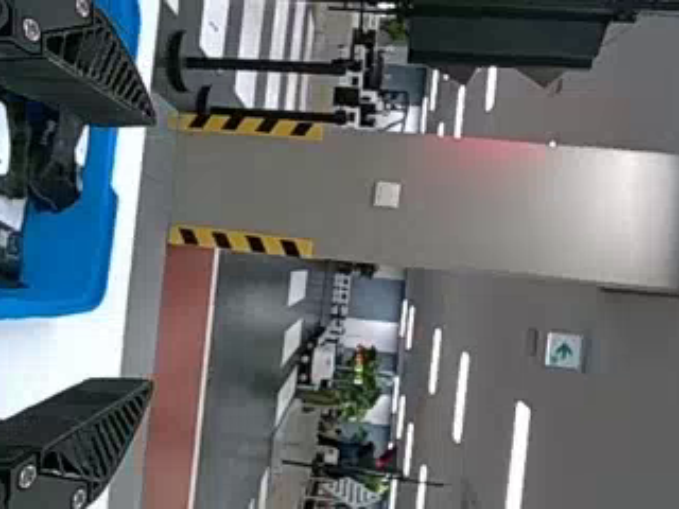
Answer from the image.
Let me know the depth of the spot at (508, 162).
2.37 m

What distance is the spot at (501, 194) from the camera at?
2.36 m

Depth estimate for the spot at (370, 331), please.
8.77 m

What's the depth of the spot at (194, 338) in this frame?
3.12 m

distance camera the spot at (556, 24)
1.71 m

Give the depth of the spot at (482, 459) relative to the camera.
5.12 m

